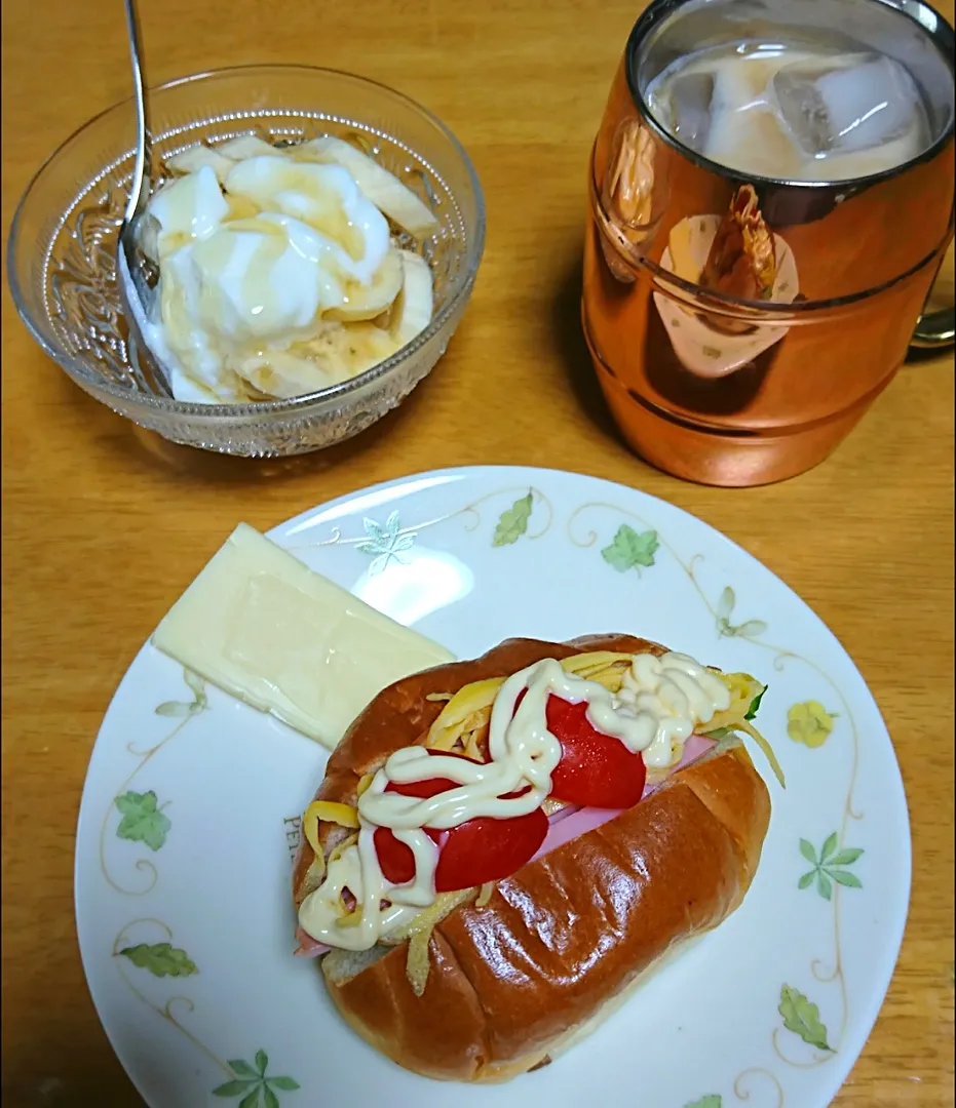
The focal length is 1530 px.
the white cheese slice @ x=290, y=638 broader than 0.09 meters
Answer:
no
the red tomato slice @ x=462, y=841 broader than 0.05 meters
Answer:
no
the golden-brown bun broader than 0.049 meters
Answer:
yes
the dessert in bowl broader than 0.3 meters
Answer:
no
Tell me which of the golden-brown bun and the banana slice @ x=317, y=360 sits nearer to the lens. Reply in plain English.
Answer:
Should be the golden-brown bun.
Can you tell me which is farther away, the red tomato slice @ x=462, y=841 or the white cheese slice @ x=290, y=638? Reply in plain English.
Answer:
The white cheese slice is deeper.
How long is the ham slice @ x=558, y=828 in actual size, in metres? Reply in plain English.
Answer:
Roughly 0.112 meters at its longest.
